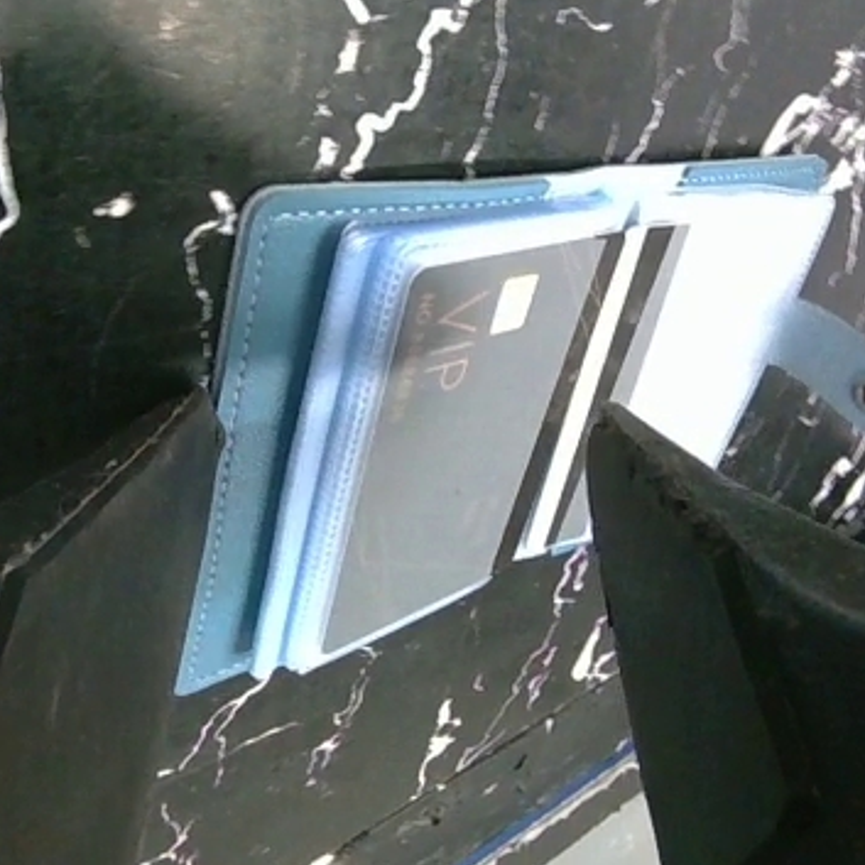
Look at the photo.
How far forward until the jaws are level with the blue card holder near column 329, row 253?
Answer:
1.8 cm
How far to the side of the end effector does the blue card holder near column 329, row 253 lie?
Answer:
left 1.0 cm
